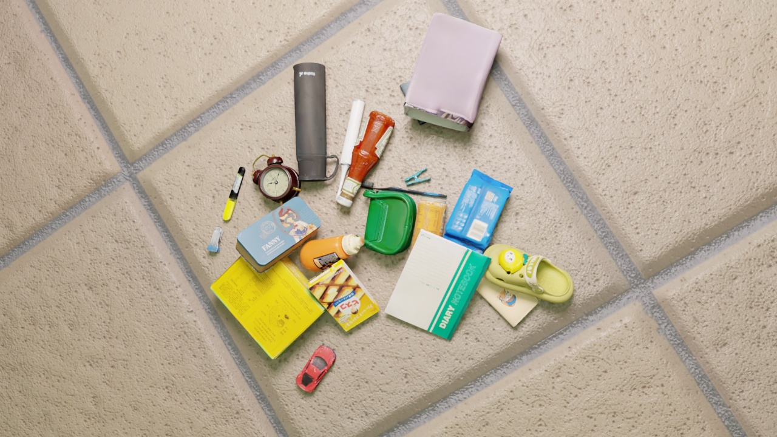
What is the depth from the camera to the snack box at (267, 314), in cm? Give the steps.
Edges: (236, 259), (302, 334)
Real span across the view: about 21.0 cm
Span in the image = sqrt((302 - 236)^2 + (334 - 259)^2) = 100 px
Focal length: about 560 px
Distance = focal length * real span / span in the image = 560 * 21.0 / 100 = 117.6 cm
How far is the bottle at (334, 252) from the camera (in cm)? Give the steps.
Edges: (299, 256), (364, 243)
Real span across the view: about 13.5 cm
Span in the image = sqrt((364 - 299)^2 + (256 - 243)^2) = 66 px
Distance = focal length * real span / span in the image = 560 * 13.5 / 66 = 114.5 cm
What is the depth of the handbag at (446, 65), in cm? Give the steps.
Edges: (467, 21), (434, 124)
Real span across the view: about 21.4 cm
Span in the image = sqrt((467 - 434)^2 + (124 - 21)^2) = 108 px
Distance = focal length * real span / span in the image = 560 * 21.4 / 108 = 111.0 cm
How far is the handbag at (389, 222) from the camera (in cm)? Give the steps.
Edges: (389, 190), (389, 255)
Real span across the view: about 13.3 cm
Span in the image = 255 - 190 = 65 px
Distance = focal length * real span / span in the image = 560 * 13.3 / 65 = 114.6 cm
